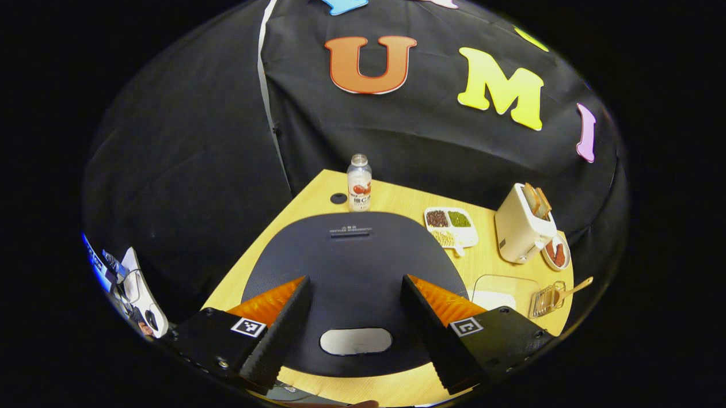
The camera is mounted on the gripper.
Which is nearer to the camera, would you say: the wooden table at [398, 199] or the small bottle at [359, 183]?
The small bottle
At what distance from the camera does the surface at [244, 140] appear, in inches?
Approximately 23.6 in
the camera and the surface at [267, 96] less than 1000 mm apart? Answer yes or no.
Yes
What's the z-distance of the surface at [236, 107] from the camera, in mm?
Approximately 490 mm
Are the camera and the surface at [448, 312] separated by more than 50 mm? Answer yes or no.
Yes
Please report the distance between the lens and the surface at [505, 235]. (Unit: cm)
Approximately 35.2 cm
